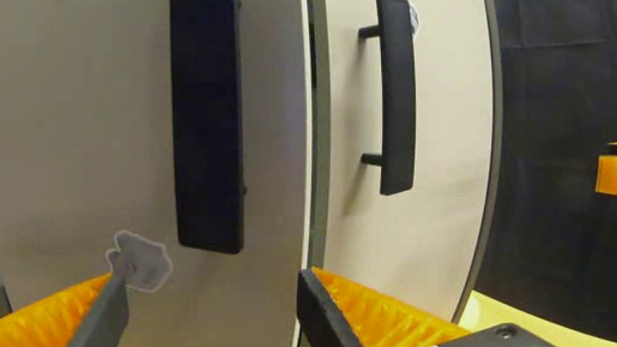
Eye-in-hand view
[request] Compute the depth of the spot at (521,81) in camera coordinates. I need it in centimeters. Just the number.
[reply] 106.8
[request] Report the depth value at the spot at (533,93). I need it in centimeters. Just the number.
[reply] 105.3
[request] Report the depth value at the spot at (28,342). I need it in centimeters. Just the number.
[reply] 9.0
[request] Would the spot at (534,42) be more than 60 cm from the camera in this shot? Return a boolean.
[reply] true
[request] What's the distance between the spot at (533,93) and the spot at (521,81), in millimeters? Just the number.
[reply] 59
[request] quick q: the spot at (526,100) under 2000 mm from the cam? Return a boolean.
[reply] true
